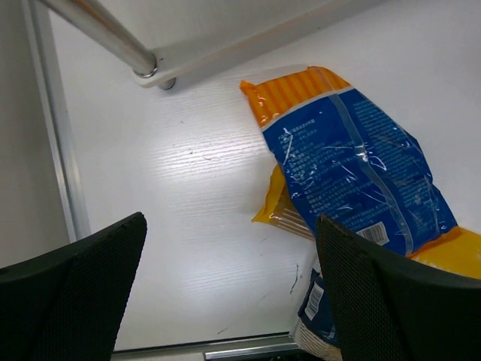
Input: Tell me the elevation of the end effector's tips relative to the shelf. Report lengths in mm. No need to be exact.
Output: 235 mm.
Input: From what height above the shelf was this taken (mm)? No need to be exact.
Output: 382 mm.
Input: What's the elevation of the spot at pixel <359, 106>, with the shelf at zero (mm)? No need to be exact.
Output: 35 mm.
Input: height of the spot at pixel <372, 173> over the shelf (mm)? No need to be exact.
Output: 53 mm.
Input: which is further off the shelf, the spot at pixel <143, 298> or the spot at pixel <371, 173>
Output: The spot at pixel <371, 173>.
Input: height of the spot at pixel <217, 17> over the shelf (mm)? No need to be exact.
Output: 68 mm.
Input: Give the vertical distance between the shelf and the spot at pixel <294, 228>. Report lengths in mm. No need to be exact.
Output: 25 mm.
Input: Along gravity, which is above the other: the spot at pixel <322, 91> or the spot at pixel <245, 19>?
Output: The spot at pixel <245, 19>.
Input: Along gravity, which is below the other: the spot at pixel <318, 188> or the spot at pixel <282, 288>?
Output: The spot at pixel <282, 288>.
